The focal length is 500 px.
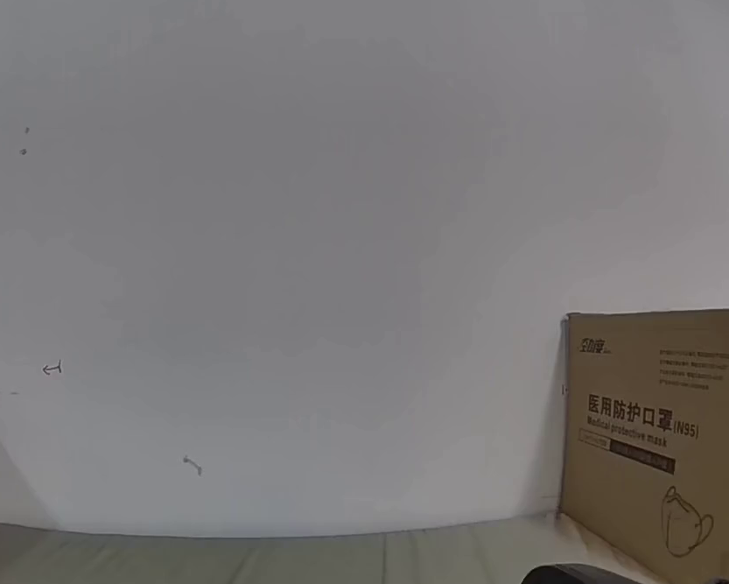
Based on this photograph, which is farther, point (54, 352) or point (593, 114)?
point (593, 114)

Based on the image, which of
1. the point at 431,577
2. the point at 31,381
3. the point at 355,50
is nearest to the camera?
the point at 431,577

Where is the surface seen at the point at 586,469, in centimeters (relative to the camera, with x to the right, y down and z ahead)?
(55.9, 40.8, 110.3)

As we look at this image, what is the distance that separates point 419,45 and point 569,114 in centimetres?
45.0

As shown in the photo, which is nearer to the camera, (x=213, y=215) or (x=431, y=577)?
(x=431, y=577)

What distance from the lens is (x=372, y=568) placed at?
878 mm

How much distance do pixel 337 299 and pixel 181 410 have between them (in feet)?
1.414

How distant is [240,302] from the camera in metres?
1.072

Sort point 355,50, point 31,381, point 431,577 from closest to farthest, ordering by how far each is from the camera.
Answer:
point 431,577, point 31,381, point 355,50

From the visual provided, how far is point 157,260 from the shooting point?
3.416 ft

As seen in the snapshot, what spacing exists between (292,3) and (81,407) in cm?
114.3

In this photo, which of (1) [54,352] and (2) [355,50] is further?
(2) [355,50]

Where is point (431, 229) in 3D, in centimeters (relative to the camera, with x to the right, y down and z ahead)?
(16.0, -14.6, 117.5)

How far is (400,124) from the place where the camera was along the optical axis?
1.182m

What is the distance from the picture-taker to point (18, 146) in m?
0.988

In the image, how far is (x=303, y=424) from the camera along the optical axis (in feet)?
3.545

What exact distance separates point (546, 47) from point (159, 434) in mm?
1458

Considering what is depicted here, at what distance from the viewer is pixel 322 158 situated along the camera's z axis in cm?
113.6

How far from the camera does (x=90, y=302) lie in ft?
3.286

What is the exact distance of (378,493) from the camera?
1.105 meters

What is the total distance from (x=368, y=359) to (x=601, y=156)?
872mm

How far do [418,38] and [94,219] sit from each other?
3.089 ft

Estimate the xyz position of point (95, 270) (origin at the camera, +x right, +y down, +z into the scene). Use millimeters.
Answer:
(-604, -57, 1010)
